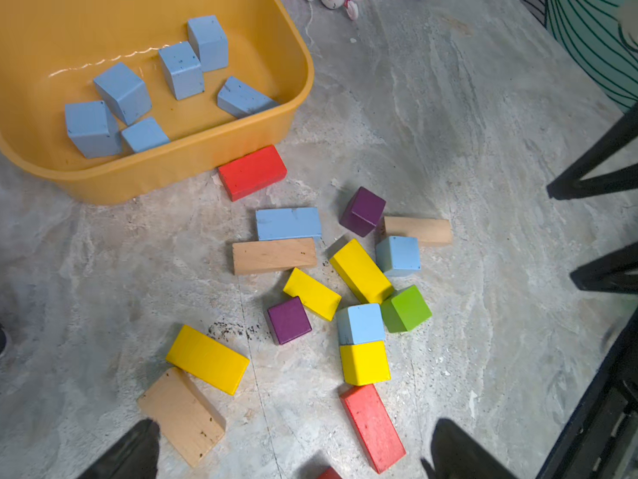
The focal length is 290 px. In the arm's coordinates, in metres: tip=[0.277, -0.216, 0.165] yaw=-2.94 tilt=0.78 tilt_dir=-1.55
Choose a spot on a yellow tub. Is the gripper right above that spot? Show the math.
Yellow tub: at (36, 47)
Where the gripper would land: (262, 384)
Error right in the image ≈ -0.204 m
Error up in the image ≈ 0.260 m
Image right, in the arm's axes = (cos(yaw), sin(yaw)) = (cos(-2.94), sin(-2.94)) = (-0.980, -0.200)
Image up, in the arm's axes = (-sin(yaw), cos(yaw)) = (0.200, -0.980)
Move = error right × image right + error up × image up = -0.204 × (-0.980, -0.200) + 0.260 × (0.200, -0.980) = (0.252, -0.214) m
Target = tip + move = (0.277, -0.216) + (0.252, -0.214) = (0.529, -0.430) m
Distance to move = √(0.252² + (-0.214)²) = 0.331 m
Lined up (within 0.02 m)? 0.331 ≥ 0.02, so no
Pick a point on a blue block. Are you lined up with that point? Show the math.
Blue block: at (88, 117)
Where the gripper would land: (262, 384)
Error right in the image ≈ -0.151 m
Error up in the image ≈ 0.198 m
Image right, in the arm's axes = (cos(yaw), sin(yaw)) = (cos(-2.94), sin(-2.94)) = (-0.980, -0.200)
Image up, in the arm's axes = (-sin(yaw), cos(yaw)) = (0.200, -0.980)
Move = error right × image right + error up × image up = -0.151 × (-0.980, -0.200) + 0.198 × (0.200, -0.980) = (0.188, -0.164) m
Target = tip + move = (0.277, -0.216) + (0.188, -0.164) = (0.465, -0.380) m
Distance to move = √(0.188² + (-0.164)²) = 0.249 m
Lined up (within 0.02 m)? 0.249 ≥ 0.02, so no
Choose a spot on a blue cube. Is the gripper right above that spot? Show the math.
Blue cube: at (180, 61)
Where the gripper would land: (262, 384)
Error right in the image ≈ -0.086 m
Error up in the image ≈ 0.268 m
Image right, in the arm's axes = (cos(yaw), sin(yaw)) = (cos(-2.94), sin(-2.94)) = (-0.980, -0.200)
Image up, in the arm's axes = (-sin(yaw), cos(yaw)) = (0.200, -0.980)
Move = error right × image right + error up × image up = -0.086 × (-0.980, -0.200) + 0.268 × (0.200, -0.980) = (0.138, -0.245) m
Target = tip + move = (0.277, -0.216) + (0.138, -0.245) = (0.415, -0.461) m
Distance to move = √(0.138² + (-0.245)²) = 0.281 m
Lined up (within 0.02 m)? 0.281 ≥ 0.02, so no
